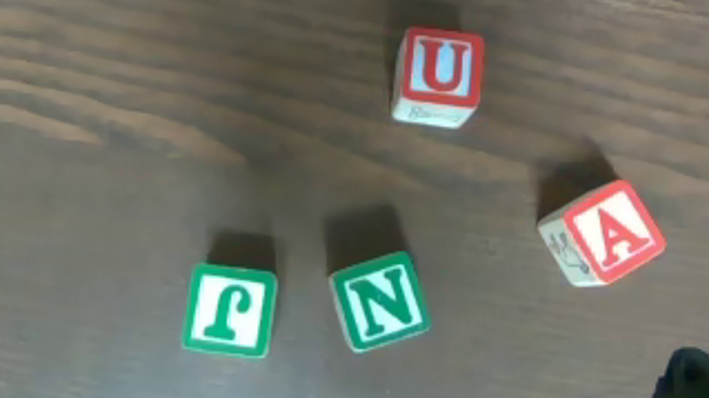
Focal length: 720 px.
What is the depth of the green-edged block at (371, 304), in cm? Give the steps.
Real span ≈ 3.1 cm
Edges: (338, 315), (421, 289)
Span in pixels = √((421 - 338)² + (315 - 289)²) = 87 px
Depth = focal length · real span / span in pixels = 720 · 3.1 / 87 = 25.7 cm
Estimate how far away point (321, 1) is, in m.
0.32
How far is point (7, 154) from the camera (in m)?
0.30
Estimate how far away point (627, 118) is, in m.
0.31
